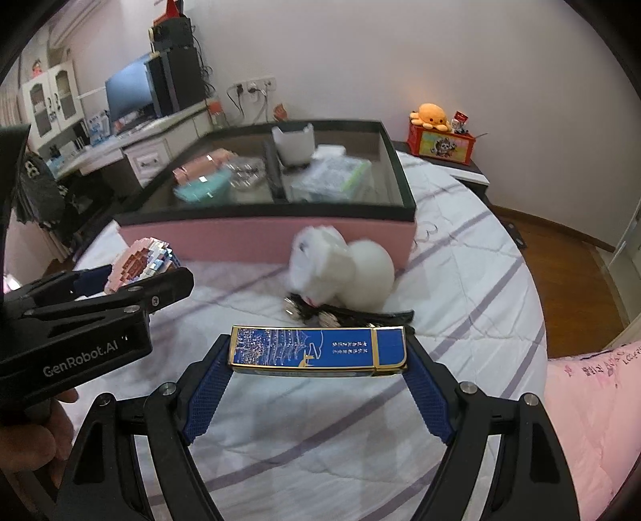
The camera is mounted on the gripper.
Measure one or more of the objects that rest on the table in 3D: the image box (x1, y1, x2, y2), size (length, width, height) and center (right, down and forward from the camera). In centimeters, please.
- white cat figurine: [289, 226, 395, 311], [6.4, 3.5, 5.2], [1.5, 0.9, 15.8] cm

